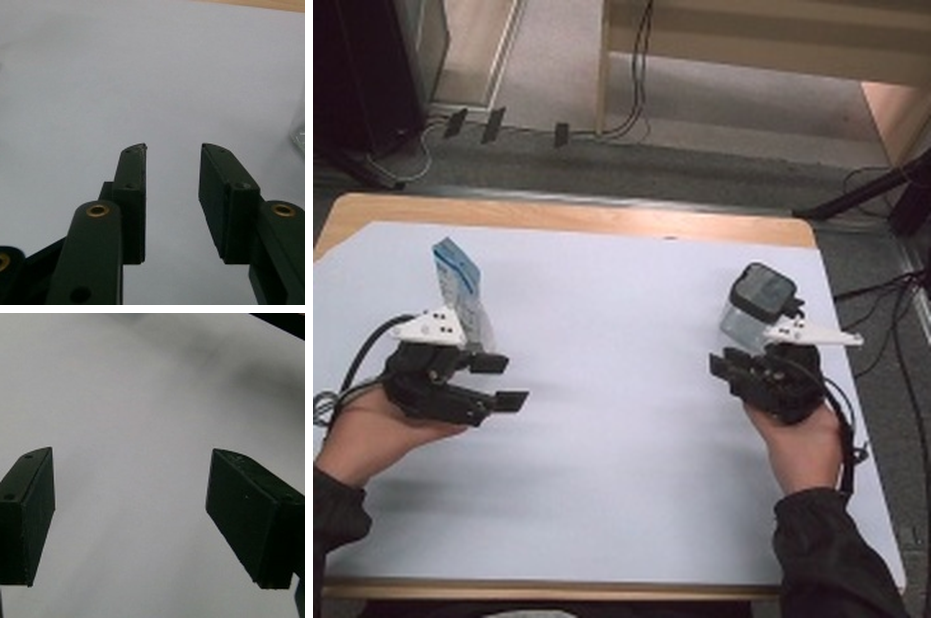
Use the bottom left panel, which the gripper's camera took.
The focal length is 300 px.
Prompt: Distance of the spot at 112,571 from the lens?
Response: 18.4 cm

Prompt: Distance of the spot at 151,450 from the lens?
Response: 25.2 cm

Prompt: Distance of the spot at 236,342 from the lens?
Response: 40.6 cm

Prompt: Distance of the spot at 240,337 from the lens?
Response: 41.8 cm

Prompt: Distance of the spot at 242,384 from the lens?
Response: 35.3 cm

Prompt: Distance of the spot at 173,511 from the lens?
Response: 22.5 cm

